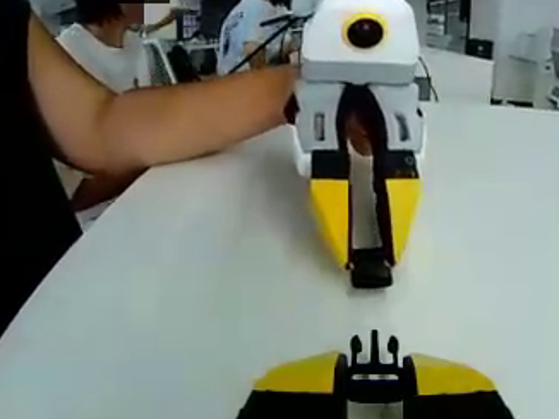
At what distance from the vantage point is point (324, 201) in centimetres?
19.8

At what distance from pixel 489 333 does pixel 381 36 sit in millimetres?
177

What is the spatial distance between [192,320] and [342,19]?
18.7 cm

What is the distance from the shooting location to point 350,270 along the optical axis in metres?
0.190

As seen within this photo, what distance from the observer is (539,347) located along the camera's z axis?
123 mm

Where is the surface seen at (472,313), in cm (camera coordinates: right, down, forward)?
(9.2, 5.2, 15.3)

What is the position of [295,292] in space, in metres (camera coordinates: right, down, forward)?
(0.008, 0.044, 0.187)

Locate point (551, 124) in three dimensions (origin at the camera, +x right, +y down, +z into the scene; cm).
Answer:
(43.4, -14.2, 45.5)

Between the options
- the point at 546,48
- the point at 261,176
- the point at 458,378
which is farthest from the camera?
the point at 546,48

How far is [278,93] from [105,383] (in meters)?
0.277

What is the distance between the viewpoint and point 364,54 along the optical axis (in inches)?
7.90

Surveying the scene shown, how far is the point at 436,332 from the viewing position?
14.8 cm

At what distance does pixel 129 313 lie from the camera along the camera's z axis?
0.184 meters

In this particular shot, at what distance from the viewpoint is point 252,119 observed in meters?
0.344

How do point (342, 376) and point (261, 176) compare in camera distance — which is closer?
point (342, 376)

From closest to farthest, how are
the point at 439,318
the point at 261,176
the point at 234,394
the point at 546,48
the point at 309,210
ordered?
the point at 234,394 → the point at 439,318 → the point at 309,210 → the point at 261,176 → the point at 546,48

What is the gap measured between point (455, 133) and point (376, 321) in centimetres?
35.5

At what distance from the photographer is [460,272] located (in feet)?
0.600

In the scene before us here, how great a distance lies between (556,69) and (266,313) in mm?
3702

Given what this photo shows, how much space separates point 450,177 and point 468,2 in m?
5.730

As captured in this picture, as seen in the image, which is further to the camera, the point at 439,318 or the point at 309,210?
the point at 309,210

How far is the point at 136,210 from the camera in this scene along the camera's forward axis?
29.8 centimetres

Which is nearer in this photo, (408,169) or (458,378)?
(458,378)
